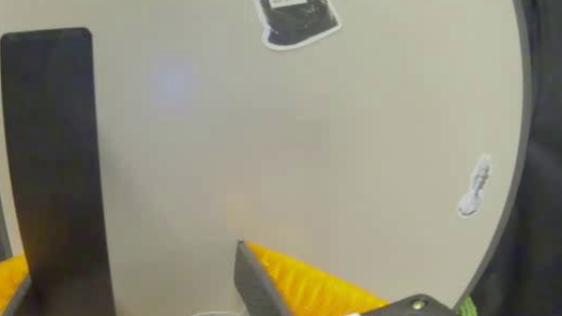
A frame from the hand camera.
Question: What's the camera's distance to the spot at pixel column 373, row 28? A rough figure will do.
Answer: approx. 17 centimeters

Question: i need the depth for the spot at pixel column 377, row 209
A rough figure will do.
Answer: approx. 19 centimeters

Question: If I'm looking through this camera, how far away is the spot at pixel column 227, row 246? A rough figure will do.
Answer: approx. 16 centimeters

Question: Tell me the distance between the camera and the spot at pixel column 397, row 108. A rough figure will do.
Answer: approx. 19 centimeters

